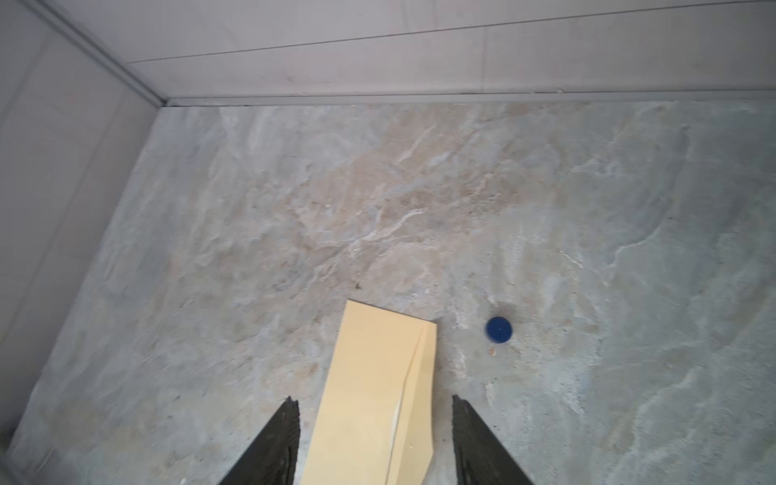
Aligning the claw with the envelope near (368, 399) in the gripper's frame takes 0.3 centimeters to the left and 19.6 centimeters down.
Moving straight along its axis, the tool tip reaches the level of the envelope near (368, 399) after 16.0 centimeters.
